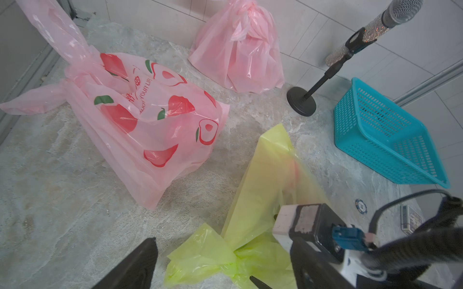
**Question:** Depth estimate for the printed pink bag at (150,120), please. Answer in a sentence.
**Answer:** Its depth is about 0.252 meters.

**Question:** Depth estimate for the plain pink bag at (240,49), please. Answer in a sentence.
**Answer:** Its depth is about 0.369 meters.

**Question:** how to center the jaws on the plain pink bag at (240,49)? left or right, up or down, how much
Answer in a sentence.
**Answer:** That's 0.034 meters to the right and 0.113 meters up.

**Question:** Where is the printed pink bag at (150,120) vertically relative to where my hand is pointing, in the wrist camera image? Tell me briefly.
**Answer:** 0.013 meters up in the tool frame.

